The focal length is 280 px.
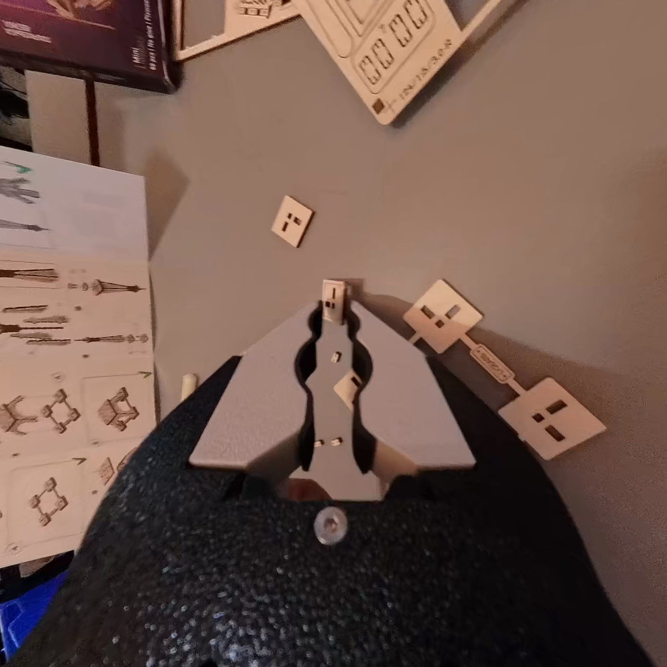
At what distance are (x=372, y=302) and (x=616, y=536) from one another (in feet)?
0.45

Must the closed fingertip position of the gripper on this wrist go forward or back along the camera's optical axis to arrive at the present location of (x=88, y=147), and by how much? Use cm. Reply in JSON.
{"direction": "forward", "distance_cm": 13.1}

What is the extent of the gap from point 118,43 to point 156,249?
13.2cm

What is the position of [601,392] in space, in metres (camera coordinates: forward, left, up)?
(0.106, -0.102, -0.022)

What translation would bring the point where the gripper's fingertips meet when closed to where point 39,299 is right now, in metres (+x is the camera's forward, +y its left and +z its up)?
(0.063, 0.227, 0.011)

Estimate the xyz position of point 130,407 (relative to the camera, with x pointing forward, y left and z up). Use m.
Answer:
(0.258, 0.188, -0.068)

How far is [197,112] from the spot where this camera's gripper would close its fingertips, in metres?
0.18

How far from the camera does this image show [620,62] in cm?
9.4

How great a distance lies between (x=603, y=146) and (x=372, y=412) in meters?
0.12

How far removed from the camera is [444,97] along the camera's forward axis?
12.1 cm

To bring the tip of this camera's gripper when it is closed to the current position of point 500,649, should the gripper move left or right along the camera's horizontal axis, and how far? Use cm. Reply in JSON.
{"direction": "right", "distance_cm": 2.3}

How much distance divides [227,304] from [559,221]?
0.636 feet

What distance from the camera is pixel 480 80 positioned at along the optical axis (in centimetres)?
11.4

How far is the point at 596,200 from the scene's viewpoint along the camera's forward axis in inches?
3.97

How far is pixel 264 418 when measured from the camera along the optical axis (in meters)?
0.07

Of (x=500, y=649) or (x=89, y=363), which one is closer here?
(x=500, y=649)

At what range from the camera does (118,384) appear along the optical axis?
25.3cm

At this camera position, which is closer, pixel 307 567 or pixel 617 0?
pixel 307 567

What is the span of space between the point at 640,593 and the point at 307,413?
0.15 meters

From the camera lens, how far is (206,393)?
8.2cm

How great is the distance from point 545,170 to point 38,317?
333mm

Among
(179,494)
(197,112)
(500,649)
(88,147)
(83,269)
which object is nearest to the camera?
(500,649)

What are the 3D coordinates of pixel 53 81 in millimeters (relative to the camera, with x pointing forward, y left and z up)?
(303, 303, 273)

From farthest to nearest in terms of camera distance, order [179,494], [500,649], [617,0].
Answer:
[617,0], [179,494], [500,649]

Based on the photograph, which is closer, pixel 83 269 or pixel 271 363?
pixel 271 363

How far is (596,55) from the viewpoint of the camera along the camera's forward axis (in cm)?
9.7

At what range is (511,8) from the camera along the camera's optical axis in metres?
0.11
